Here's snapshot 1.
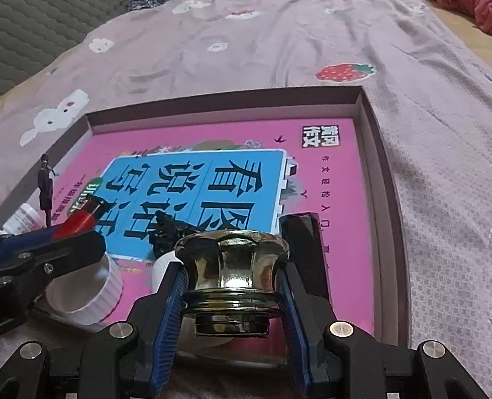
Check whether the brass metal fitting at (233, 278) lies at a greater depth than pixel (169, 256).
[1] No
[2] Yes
1
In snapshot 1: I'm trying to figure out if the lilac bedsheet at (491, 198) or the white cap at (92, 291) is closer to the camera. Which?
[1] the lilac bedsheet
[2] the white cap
2
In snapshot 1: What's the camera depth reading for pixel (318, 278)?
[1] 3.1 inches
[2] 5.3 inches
2
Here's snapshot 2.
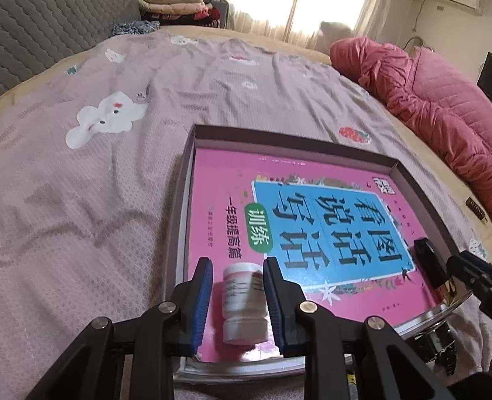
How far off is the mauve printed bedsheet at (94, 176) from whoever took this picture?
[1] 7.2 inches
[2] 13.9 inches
1
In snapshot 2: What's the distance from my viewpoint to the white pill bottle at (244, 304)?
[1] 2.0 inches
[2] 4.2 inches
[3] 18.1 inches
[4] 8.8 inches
2
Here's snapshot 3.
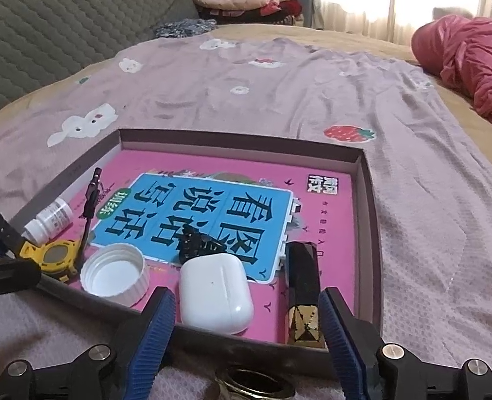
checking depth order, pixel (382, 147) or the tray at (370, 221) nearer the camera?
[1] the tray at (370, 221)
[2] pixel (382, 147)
1
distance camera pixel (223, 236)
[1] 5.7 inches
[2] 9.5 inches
2
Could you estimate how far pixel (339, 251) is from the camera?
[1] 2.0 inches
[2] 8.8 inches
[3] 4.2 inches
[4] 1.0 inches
2
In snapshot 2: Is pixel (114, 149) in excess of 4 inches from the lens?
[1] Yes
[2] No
1
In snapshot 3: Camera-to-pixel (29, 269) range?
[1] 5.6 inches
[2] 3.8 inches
1
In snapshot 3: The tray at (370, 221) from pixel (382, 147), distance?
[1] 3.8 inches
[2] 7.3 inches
2
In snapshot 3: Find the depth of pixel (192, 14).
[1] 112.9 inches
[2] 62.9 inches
2
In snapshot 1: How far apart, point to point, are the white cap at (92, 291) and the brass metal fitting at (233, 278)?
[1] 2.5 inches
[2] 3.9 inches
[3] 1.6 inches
2
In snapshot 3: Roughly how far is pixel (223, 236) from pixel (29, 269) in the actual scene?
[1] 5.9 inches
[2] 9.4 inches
1
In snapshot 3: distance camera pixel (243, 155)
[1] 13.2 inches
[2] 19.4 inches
1
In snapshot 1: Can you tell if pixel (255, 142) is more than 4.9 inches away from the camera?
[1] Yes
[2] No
1
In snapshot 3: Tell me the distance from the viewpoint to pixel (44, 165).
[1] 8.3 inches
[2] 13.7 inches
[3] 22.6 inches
2
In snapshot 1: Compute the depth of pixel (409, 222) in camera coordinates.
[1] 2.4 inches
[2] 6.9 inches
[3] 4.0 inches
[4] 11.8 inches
2
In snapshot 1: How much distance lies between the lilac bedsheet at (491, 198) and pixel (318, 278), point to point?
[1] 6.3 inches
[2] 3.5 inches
1
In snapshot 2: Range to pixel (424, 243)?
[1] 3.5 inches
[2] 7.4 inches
2
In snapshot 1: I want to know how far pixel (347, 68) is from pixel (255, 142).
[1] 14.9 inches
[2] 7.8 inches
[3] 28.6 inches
2
